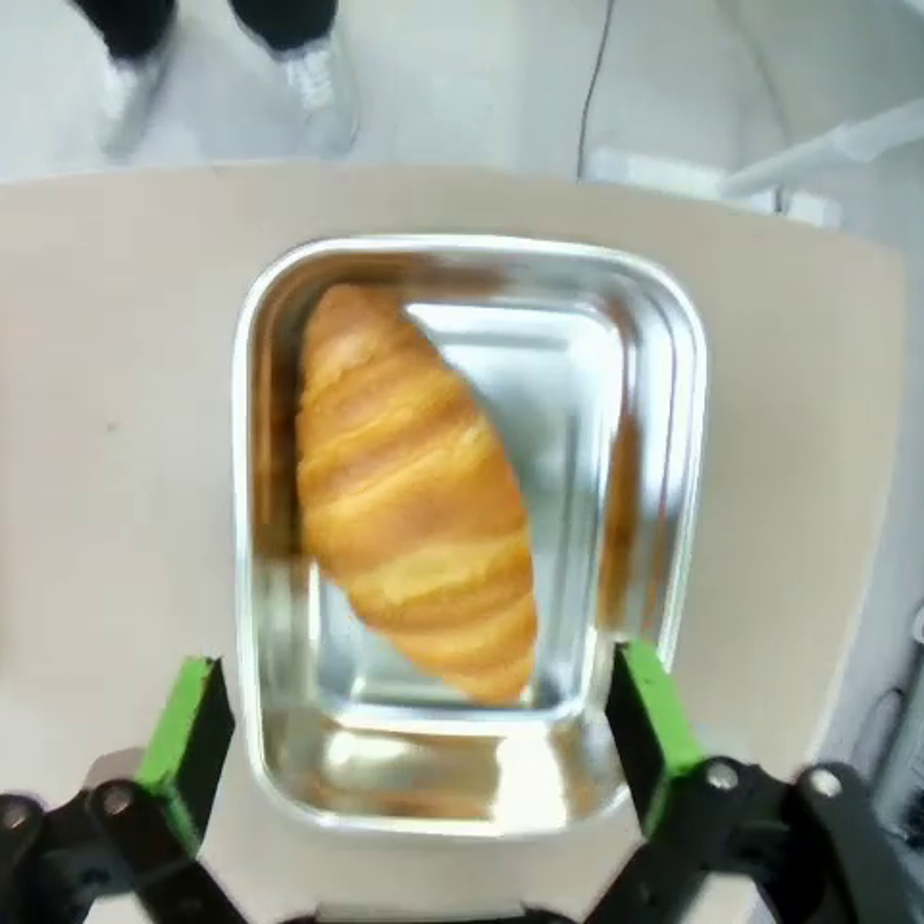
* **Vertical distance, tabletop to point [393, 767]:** 2.6 centimeters
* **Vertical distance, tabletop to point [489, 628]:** 4.0 centimeters
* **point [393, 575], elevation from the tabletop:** 4.8 centimeters
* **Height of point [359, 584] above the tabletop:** 4.3 centimeters
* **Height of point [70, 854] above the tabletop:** 16.3 centimeters
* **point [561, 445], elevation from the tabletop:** 0.0 centimeters
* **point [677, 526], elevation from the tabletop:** 5.6 centimeters
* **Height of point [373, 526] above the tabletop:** 4.7 centimeters
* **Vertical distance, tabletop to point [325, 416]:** 3.3 centimeters
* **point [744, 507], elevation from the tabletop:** 0.0 centimeters
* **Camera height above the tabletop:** 23.6 centimeters
